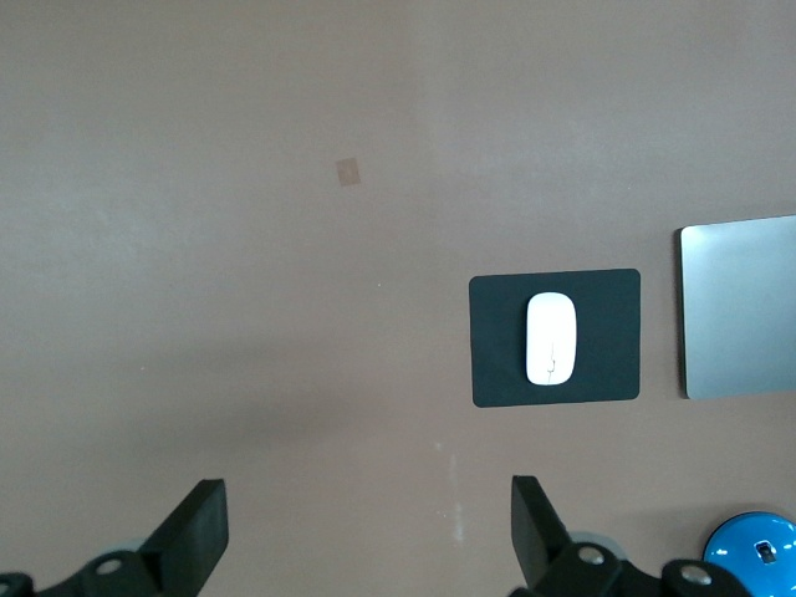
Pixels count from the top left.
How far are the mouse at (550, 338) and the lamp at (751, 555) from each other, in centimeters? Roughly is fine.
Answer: ~38 cm
